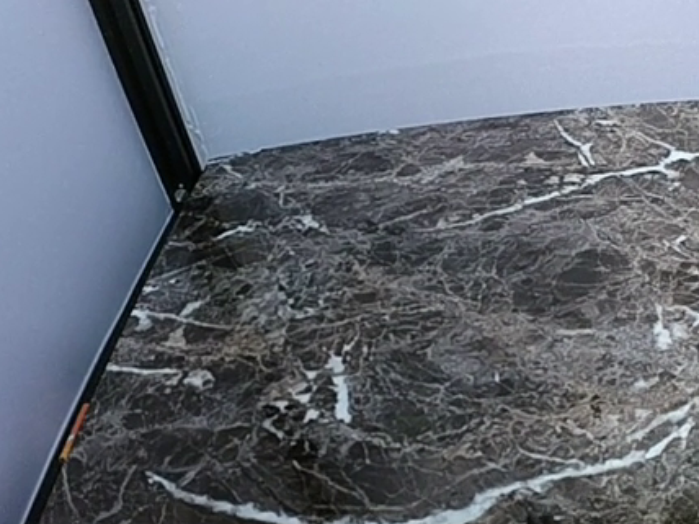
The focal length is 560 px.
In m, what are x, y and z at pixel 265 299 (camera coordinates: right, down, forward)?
(-0.046, 0.020, 0.302)

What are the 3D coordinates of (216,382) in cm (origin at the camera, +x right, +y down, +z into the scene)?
(-6.3, 5.8, 26.0)

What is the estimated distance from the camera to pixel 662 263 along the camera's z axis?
26.2cm

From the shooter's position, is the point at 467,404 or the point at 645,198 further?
the point at 645,198

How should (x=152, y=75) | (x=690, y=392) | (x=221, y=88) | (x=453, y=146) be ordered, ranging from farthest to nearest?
(x=221, y=88) → (x=152, y=75) → (x=453, y=146) → (x=690, y=392)

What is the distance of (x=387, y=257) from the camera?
0.31 meters

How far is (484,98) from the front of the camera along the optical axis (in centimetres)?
44.2

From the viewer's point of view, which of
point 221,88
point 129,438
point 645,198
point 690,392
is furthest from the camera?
point 221,88

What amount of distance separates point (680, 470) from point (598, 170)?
0.21 metres

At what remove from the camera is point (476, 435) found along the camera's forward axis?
211mm

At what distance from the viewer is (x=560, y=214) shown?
1.014 ft

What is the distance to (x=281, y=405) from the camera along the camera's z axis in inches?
9.52

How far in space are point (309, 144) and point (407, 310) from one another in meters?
0.21

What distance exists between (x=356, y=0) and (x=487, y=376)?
30.6 centimetres

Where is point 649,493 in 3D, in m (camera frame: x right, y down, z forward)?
(0.111, 0.083, 0.173)

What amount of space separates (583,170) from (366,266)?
0.524ft

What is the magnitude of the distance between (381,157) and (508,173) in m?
0.10

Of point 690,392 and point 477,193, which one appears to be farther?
point 477,193

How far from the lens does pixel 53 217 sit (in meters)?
0.31

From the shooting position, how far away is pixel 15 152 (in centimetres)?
28.6

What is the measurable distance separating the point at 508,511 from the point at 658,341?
0.11 m

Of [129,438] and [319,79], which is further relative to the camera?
[319,79]

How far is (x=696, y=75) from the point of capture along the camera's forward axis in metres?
0.41
